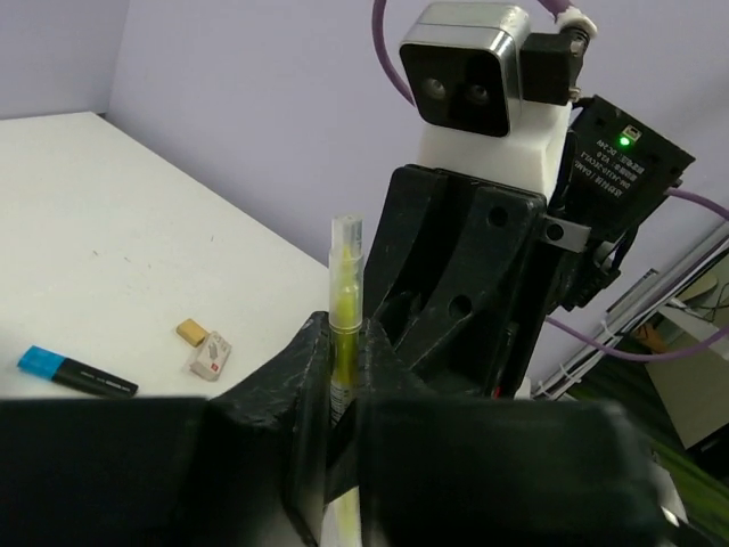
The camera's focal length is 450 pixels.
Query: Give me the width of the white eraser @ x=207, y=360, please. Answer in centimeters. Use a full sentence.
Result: A gripper closing on the white eraser @ x=207, y=360 needs an opening of about 3.6 centimetres.
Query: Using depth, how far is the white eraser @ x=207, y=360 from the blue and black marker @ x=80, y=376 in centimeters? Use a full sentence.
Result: Measured in 3D, the distance from the white eraser @ x=207, y=360 to the blue and black marker @ x=80, y=376 is 12.6 centimetres.
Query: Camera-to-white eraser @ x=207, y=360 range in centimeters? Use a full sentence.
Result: The image puts the white eraser @ x=207, y=360 at a depth of 51.0 centimetres.
